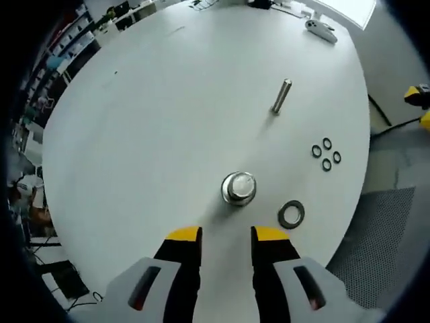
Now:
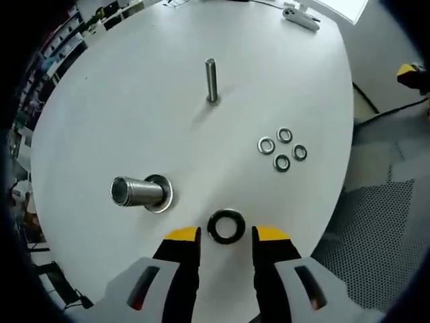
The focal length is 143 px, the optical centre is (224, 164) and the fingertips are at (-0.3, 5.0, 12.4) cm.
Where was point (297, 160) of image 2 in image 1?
[335, 163]
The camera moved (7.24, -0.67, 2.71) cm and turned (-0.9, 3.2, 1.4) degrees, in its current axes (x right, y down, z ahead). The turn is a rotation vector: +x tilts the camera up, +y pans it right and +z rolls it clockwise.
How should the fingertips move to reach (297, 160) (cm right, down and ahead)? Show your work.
Match in image 1: (335, 163)
Lens distortion: too large to triangulate
Depth by eye ≈ 14.5 cm
Right of the camera ≈ 8.1 cm
Down from the camera ≈ -0.4 cm
Offset = (right, down, depth) - fingertips = (8.1, -0.4, 14.5) - (-0.3, 5.0, 12.4) = (8.4, -5.4, 2.1) cm
Between the fingers? no
